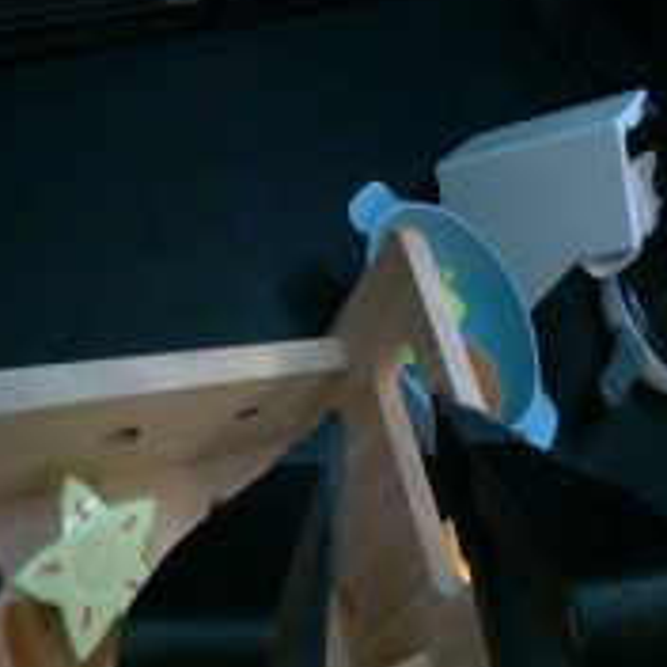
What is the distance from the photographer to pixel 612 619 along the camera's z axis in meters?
0.069

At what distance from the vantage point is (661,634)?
68 millimetres

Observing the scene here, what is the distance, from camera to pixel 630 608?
0.226 ft

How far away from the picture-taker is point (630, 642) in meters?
0.068
